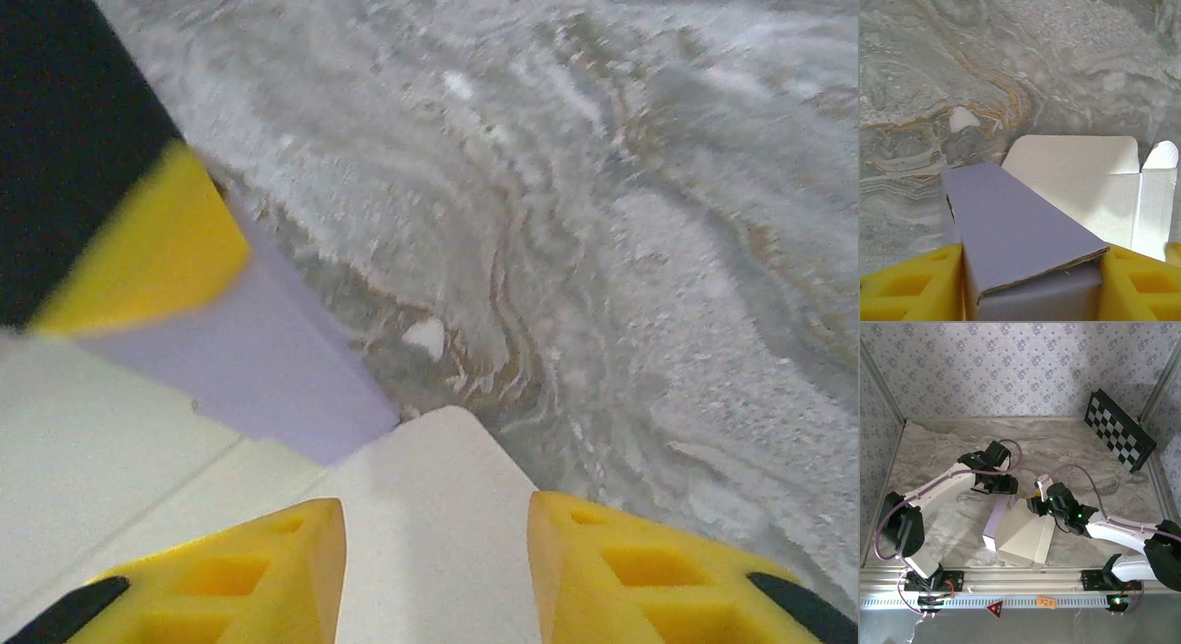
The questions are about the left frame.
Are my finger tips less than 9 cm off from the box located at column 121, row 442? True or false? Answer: false
